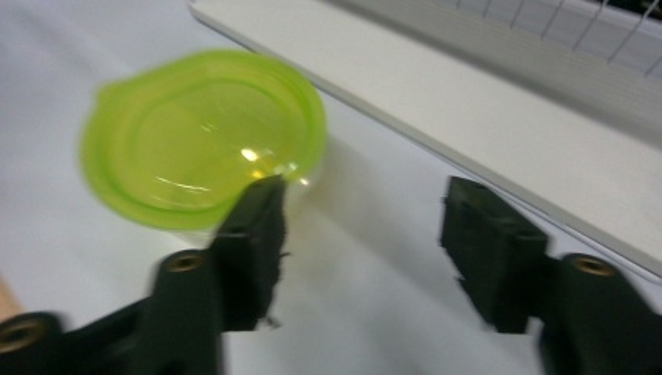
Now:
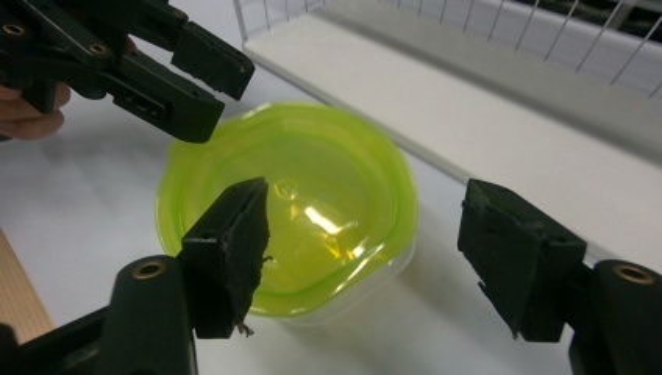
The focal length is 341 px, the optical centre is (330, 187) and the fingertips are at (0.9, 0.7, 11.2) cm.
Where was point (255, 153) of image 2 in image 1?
[186, 97]
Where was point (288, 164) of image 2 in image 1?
[216, 106]
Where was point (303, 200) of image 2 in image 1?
[227, 135]
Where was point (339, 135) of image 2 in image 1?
[261, 77]
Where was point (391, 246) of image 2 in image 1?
[302, 166]
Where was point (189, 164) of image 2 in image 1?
[118, 106]
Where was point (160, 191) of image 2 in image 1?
[84, 127]
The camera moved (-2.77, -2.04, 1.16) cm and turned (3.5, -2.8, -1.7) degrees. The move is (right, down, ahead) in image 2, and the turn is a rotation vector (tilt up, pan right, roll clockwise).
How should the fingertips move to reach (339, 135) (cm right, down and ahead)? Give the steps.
Same point in image 1: (261, 77)
Lens distortion: small
Corrected for the turn = (261, 77) rotated by (-3.5, 2.8, 1.7) degrees = (282, 99)
Disparity in x = 282 - 339 = -57 px
Pixels from centre = 282 - 330 = -48 px
Depth = (focal length * move right - pixels from centre * move ahead) / disparity = (341 * (-2.77) - (-48) * 1.16) / (-57) = (-944.57 - (-55.68)) / (-57) = -888.89 / (-57) = 15.6 cm
Right of the camera = (x - centre x) * depth / focal length = (339 - 330) * 15.6 / 341 = 0.4 cm
Down from the camera = (y - centre y) * depth / focal length = (135 - 187) * 15.6 / 341 = -2.4 cm
From the fingertips = (right, down, depth) - fingertips = (0.4, -2.4, 15.6) - (0.9, 0.7, 11.2) = (-0.5, -3.1, 4.4) cm
Between the fingers? no
